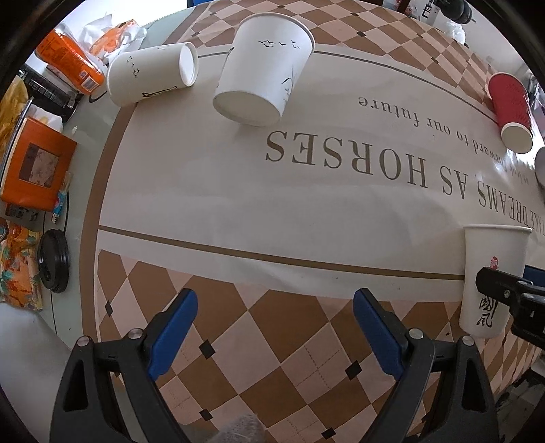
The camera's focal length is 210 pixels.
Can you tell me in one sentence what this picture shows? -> A gripper with blue fingertips is over a table with a brown-and-beige checkered pattern and printed lettering, with several cups and some colorful packaging around the edges.
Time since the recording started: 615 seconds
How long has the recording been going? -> 615 seconds
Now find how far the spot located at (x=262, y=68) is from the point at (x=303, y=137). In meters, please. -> 0.076 meters
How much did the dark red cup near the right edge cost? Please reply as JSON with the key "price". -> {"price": "can't tell from the photo"}
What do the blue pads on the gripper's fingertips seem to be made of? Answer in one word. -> Rubber
